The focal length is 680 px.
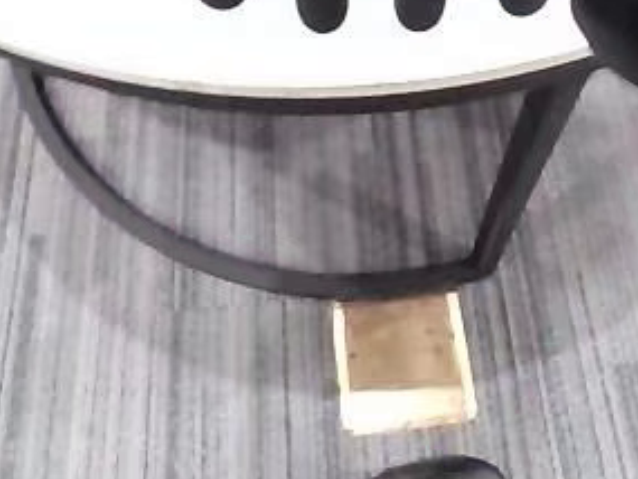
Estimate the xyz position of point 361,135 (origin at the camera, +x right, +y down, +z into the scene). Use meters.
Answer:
(0.042, -0.102, 0.651)

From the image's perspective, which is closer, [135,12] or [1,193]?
[135,12]

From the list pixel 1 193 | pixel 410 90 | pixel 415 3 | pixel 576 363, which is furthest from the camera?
pixel 1 193

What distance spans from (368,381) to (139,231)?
249 mm

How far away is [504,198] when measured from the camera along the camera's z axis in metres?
0.419

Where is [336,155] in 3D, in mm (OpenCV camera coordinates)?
(18, -81, 648)

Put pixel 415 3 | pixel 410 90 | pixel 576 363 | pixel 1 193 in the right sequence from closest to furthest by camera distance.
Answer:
pixel 415 3
pixel 410 90
pixel 576 363
pixel 1 193

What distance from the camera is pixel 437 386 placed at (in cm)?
57.4

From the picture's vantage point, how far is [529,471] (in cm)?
54.7

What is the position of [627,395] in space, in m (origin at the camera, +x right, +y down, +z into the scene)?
(0.259, 0.130, 0.553)

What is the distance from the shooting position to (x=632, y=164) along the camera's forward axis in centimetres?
61.0

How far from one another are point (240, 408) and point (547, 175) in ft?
1.133

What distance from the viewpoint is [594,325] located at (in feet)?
1.879

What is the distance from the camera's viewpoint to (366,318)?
597 millimetres

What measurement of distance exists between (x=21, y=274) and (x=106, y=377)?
0.428ft

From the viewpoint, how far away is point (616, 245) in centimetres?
59.1

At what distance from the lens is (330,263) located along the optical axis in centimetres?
61.6

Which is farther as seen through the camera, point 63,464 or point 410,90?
point 63,464

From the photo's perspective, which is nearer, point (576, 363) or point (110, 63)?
point (110, 63)

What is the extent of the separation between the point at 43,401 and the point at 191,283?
0.151 metres

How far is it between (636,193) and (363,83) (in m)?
0.444

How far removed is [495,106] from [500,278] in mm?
175

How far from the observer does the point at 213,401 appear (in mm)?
592
